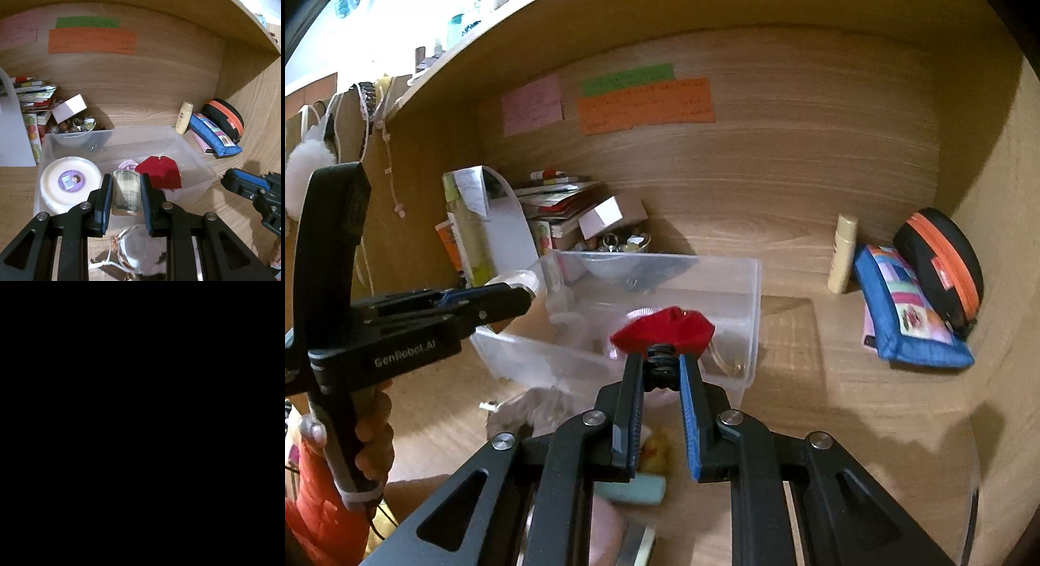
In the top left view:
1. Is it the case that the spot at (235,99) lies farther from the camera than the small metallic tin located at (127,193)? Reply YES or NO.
YES
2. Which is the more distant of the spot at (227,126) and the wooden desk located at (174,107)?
the wooden desk located at (174,107)
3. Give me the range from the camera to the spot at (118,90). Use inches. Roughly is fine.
14 inches
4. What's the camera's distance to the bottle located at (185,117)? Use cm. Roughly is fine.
41 centimeters
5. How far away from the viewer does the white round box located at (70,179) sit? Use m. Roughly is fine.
0.13 meters
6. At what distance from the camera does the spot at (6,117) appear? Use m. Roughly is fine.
0.17 meters
